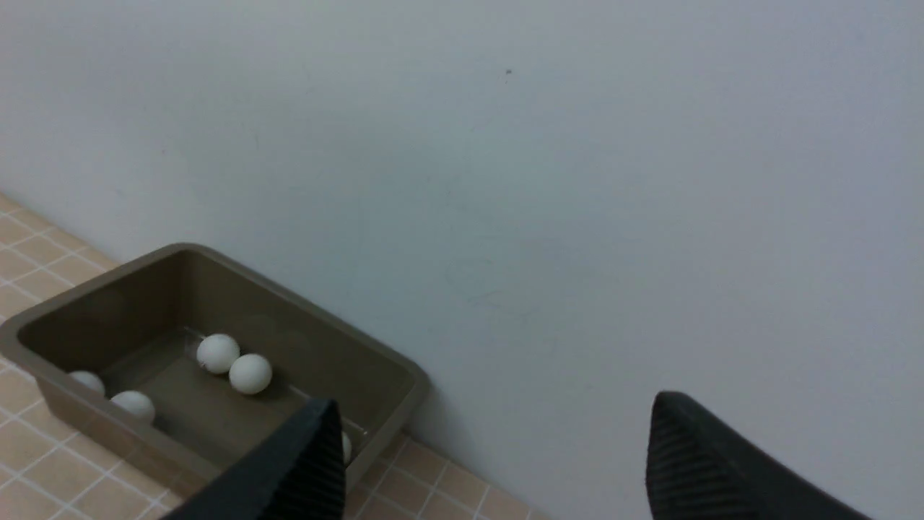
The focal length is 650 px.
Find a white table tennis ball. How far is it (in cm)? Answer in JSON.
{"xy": [251, 370], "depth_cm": 64.6}
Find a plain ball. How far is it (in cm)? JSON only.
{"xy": [139, 399], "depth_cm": 56.8}
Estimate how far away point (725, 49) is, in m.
0.45
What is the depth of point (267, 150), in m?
0.62
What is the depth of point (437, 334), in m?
0.64
